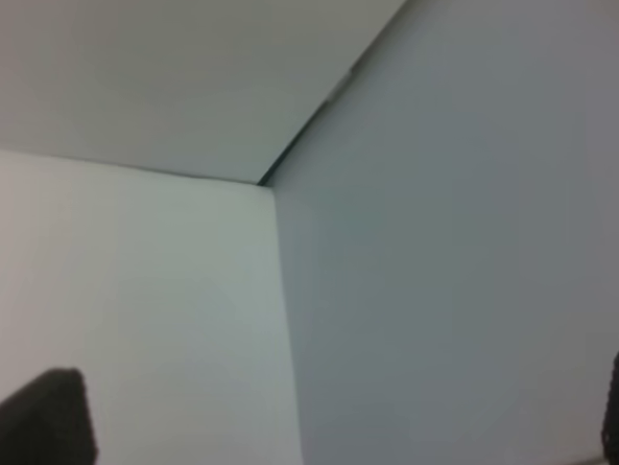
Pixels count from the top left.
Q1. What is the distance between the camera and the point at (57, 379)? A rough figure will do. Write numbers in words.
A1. Eleven centimetres.

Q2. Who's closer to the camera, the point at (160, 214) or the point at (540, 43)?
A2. The point at (540, 43).

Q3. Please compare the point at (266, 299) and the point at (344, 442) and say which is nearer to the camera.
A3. The point at (344, 442).

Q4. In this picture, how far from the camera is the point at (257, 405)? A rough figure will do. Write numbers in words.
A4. Sixty-three centimetres.

